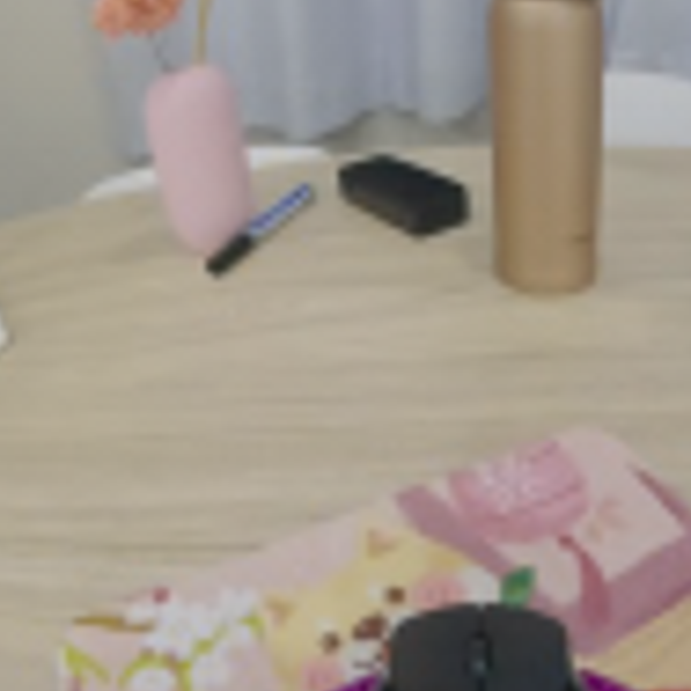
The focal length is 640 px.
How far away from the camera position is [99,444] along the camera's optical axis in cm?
32.8

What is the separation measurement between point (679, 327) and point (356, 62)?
78.7cm

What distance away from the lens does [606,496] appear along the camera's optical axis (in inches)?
9.36

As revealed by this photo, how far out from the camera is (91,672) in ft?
0.691

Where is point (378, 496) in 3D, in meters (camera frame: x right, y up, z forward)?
(0.013, -0.063, 0.266)

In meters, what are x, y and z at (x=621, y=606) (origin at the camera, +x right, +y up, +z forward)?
(0.094, -0.090, 0.196)

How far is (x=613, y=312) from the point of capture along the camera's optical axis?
0.354 metres

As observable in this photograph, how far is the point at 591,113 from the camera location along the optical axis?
31.6 cm

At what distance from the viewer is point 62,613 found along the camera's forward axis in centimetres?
24.0

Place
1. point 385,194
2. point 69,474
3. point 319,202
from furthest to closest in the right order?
point 319,202 → point 385,194 → point 69,474

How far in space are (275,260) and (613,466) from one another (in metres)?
0.297

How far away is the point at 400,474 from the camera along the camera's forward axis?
0.274 metres

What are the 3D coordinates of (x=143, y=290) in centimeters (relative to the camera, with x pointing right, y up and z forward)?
(-15.4, 4.5, 47.0)

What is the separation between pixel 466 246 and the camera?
1.460 ft

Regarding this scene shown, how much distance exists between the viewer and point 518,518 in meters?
0.238

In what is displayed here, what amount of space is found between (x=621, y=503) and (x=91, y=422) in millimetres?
279

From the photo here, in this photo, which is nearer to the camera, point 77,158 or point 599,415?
point 599,415

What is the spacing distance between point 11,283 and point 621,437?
1.778ft

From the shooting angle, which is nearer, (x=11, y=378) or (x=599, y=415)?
(x=599, y=415)

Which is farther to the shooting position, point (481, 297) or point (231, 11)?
point (231, 11)

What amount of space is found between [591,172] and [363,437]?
0.195 metres

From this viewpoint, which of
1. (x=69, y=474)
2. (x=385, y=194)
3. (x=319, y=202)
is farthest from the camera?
(x=319, y=202)

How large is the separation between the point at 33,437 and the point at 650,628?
1.097ft
